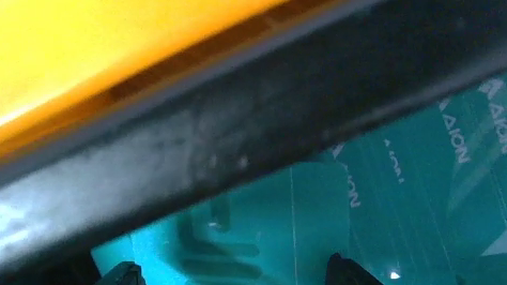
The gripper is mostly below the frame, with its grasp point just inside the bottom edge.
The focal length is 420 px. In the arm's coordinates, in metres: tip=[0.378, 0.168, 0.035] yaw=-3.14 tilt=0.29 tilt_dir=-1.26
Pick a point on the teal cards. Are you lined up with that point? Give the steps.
Teal cards: pixel (404, 203)
Where the gripper would land: (238, 272)
Gap right in the image ≈ 0.038 m
Gap up in the image ≈ 0.017 m
Image right, in the arm's axes = (cos(yaw), sin(yaw)) = (cos(-3.14), sin(-3.14)) = (-1.000, -0.002)
Image up, in the arm's axes = (-sin(yaw), cos(yaw)) = (0.002, -1.000)
Move = gap right × image right + gap up × image up = 0.038 × (-1.000, -0.002) + 0.017 × (0.002, -1.000) = (-0.038, -0.017) m
New position = tip + move = (0.378, 0.168) + (-0.038, -0.017) = (0.340, 0.151) m
Distance to move = √((-0.038)² + (-0.017)²) = 0.042 m
Lined up (within 0.02 m)? 0.042 ≥ 0.02, so no
